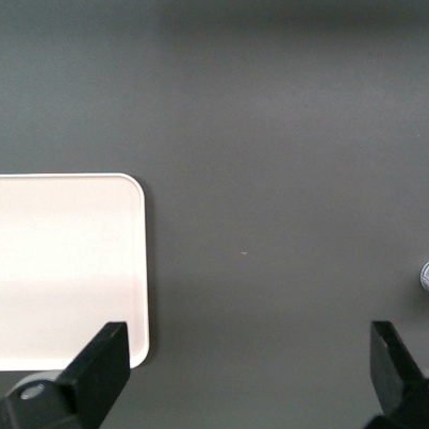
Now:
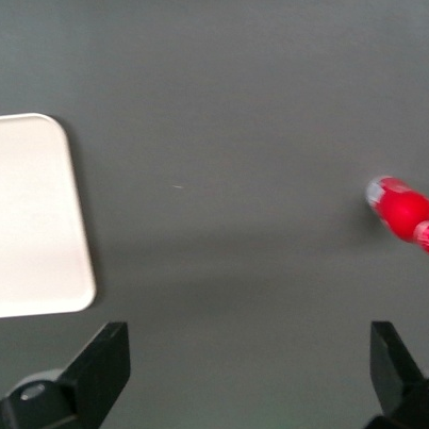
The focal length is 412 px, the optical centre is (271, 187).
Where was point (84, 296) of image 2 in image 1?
[138, 354]
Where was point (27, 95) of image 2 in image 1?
[113, 155]
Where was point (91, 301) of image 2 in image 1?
[143, 360]
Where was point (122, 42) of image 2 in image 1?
[209, 116]
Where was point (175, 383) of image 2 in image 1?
out of view
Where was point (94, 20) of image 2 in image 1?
[185, 95]
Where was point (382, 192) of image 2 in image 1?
out of view
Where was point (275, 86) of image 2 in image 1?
[343, 167]
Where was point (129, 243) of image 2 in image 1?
[189, 303]
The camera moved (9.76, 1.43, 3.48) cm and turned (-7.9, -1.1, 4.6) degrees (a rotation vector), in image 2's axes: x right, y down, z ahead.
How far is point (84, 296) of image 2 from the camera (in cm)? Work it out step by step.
In image 1: (138, 354)
Lens distortion: small
Corrected for the turn = (138, 354) rotated by (7.9, 1.1, -4.6) degrees = (163, 299)
Shift in x = 163 - 84 = 79 px
Pixels from centre = 163 - 271 = -108 px
Depth = (focal length · move right - pixels from centre · move ahead) / shift = (412 · 9.76 - (-108) · 3.48) / 79 = (4021.12 - (-375.84)) / 79 = 4396.96 / 79 = 55.7 cm
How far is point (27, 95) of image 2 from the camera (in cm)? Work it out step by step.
In image 1: (113, 155)
Lens distortion: small
Corrected for the turn = (113, 155) rotated by (7.9, 1.1, -4.6) degrees = (115, 110)
Shift in x = 115 - 27 = 88 px
Pixels from centre = 115 - 271 = -156 px
Depth = (focal length · move right - pixels from centre · move ahead) / shift = (412 · 9.76 - (-156) · 3.48) / 88 = (4021.12 - (-542.88)) / 88 = 4564 / 88 = 51.9 cm
